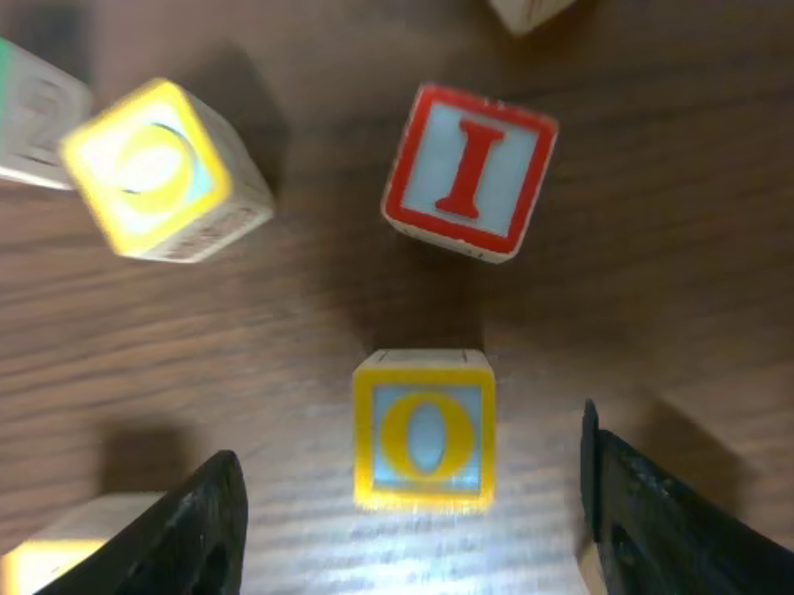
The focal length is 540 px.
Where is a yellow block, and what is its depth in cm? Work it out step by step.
Location: (425, 402)
Endpoints: (356, 431), (493, 431)
Size in pixels = 493 − 356 = 137 px
Actual size ≈ 2.8 cm
Depth = focal length × actual size / size in pixels = 540 × 2.8 / 137 = 11.0 cm
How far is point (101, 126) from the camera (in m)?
0.118
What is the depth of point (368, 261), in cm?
14.3
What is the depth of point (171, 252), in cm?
12.8
